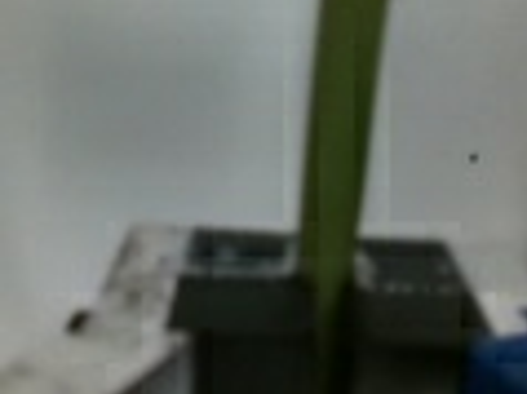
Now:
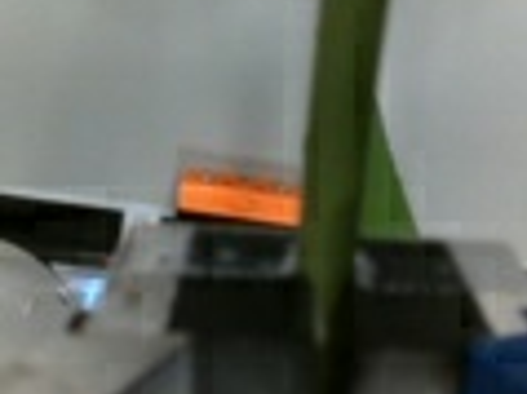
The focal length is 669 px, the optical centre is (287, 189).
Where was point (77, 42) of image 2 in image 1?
out of view
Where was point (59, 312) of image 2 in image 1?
out of view
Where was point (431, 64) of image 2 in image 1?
out of view
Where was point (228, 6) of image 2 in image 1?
out of view
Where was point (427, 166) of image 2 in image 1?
out of view
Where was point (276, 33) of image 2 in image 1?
out of view
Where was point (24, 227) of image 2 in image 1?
out of view
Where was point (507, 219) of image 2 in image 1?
out of view
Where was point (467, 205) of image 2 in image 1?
out of view
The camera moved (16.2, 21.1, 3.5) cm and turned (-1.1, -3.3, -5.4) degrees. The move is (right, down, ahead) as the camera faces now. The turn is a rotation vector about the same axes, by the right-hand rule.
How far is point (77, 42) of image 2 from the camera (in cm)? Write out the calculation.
Match in image 1: out of view, so can't triangulate
Depth: about 28.8 cm
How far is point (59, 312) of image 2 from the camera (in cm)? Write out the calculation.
Match in image 1: out of view, so can't triangulate
Depth: about 43.4 cm
